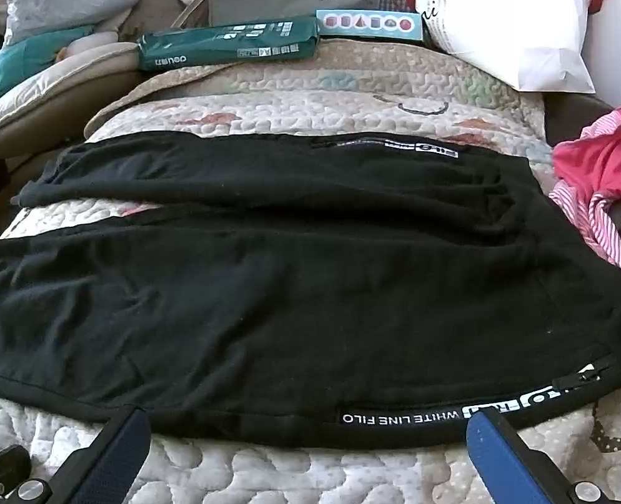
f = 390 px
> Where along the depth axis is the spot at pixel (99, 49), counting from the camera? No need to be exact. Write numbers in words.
fifty-six centimetres
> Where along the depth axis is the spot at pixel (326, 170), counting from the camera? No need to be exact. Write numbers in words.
thirty-four centimetres
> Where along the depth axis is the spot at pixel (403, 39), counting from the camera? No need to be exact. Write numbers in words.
sixty-four centimetres
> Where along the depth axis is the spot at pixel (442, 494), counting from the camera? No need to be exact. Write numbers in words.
thirteen centimetres
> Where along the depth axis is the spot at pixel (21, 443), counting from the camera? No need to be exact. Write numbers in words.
thirteen centimetres
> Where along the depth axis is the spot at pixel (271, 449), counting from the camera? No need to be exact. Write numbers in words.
fifteen centimetres
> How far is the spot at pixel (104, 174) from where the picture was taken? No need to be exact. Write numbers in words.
thirty-four centimetres
